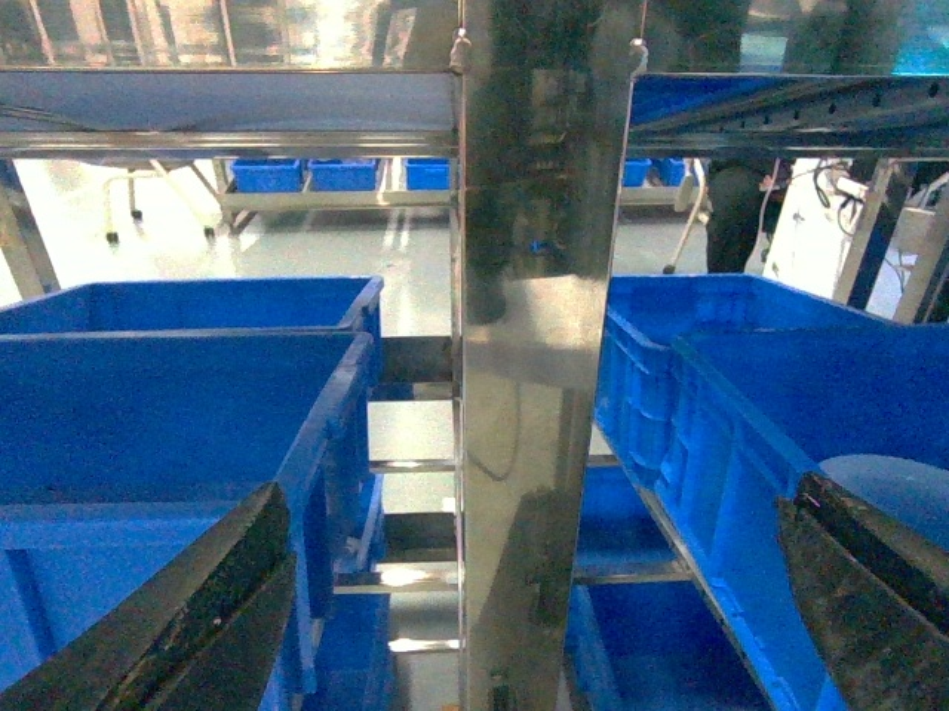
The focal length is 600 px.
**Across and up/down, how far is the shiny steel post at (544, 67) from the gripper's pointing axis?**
Right 4 millimeters, up 62 millimeters.

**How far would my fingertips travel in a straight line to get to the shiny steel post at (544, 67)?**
Roughly 90 millimeters.

